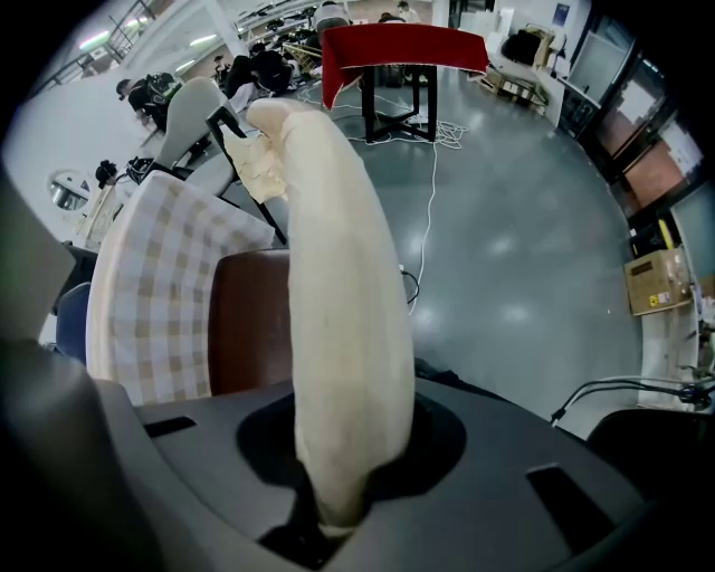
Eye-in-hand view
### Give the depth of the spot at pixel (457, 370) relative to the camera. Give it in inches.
24.1

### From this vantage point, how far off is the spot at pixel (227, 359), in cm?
31.5

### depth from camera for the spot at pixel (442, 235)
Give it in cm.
73.6

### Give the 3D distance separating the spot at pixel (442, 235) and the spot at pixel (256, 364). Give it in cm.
87.4

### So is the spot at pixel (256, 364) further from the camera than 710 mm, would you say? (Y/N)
N.

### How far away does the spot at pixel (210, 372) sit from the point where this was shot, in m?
0.309

